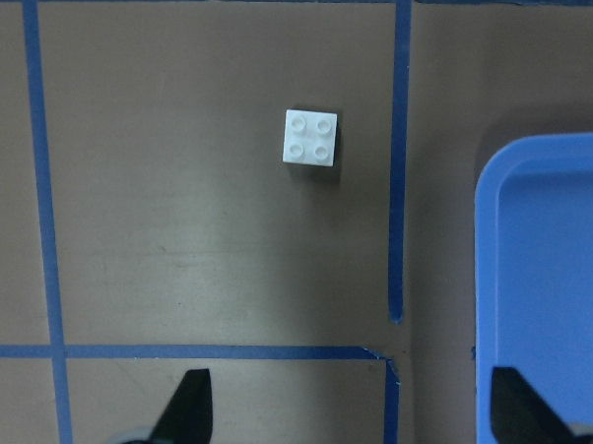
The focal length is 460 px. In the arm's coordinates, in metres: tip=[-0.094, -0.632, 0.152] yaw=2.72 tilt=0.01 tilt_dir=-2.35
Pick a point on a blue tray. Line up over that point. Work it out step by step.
Blue tray: at (553, 205)
Spot straight below the gripper: (336, 267)
Offset right in the image: about 0.148 m
Offset up in the image: about 0.041 m
Image right, in the arm's axes = (cos(yaw), sin(yaw)) = (cos(2.72), sin(2.72)) = (-0.912, 0.409)
Image up, in the arm's axes = (-sin(yaw), cos(yaw)) = (-0.409, -0.912)
Move = offset right * image right + offset up * image up = 0.148 * (-0.912, 0.409) + 0.041 * (-0.409, -0.912) = (-0.152, 0.023) m
New position = tip + move = (-0.094, -0.632) + (-0.152, 0.023) = (-0.246, -0.609) m
Distance to move = sqrt((-0.152)^2 + 0.023^2) = 0.154 m
Lined up before the move (within 0.02 m)? 0.154 >= 0.02, so no
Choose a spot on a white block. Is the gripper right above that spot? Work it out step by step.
White block: at (309, 131)
Spot straight below the gripper: (336, 267)
Offset right in the image: about -0.016 m
Offset up in the image: about 0.094 m
Image right, in the arm's axes = (cos(yaw), sin(yaw)) = (cos(2.72), sin(2.72)) = (-0.912, 0.409)
Image up, in the arm's axes = (-sin(yaw), cos(yaw)) = (-0.409, -0.912)
Move = offset right * image right + offset up * image up = -0.016 * (-0.912, 0.409) + 0.094 * (-0.409, -0.912) = (-0.024, -0.092) m
New position = tip + move = (-0.094, -0.632) + (-0.024, -0.092) = (-0.118, -0.724) m
Distance to move = sqrt((-0.024)^2 + (-0.092)^2) = 0.095 m
Lined up (within 0.02 m)? 0.095 >= 0.02, so no
